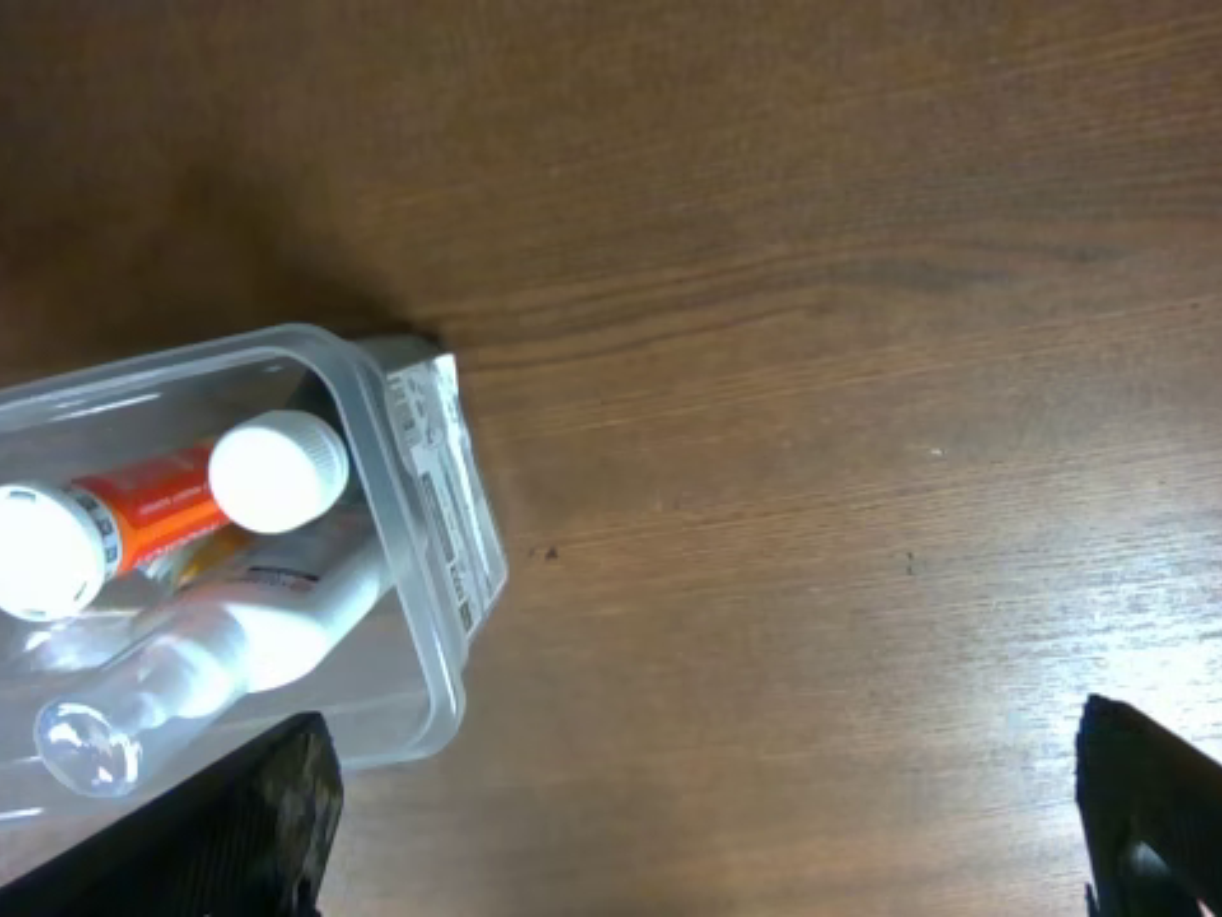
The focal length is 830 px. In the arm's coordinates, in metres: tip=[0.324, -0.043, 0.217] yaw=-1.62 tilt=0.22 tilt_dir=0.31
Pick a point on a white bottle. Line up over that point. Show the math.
White bottle: at (266, 615)
Spot straight below the gripper: (724, 414)
Offset right in the image ≈ -0.130 m
Offset up in the image ≈ -0.045 m
Image right, in the arm's axes = (cos(yaw), sin(yaw)) = (cos(-1.62), sin(-1.62)) = (-0.049, -0.999)
Image up, in the arm's axes = (-sin(yaw), cos(yaw)) = (0.999, -0.049)
Move = offset right * image right + offset up * image up = -0.130 * (-0.049, -0.999) + (-0.045) * (0.999, -0.049) = (-0.039, 0.132) m
Goal = tip + move = (0.324, -0.043) + (-0.039, 0.132) = (0.285, 0.089) m
Length of the move = sqrt((-0.039)^2 + 0.132^2) = 0.138 m
Lined up before the move (within 0.02 m)? 0.138 >= 0.02, so no
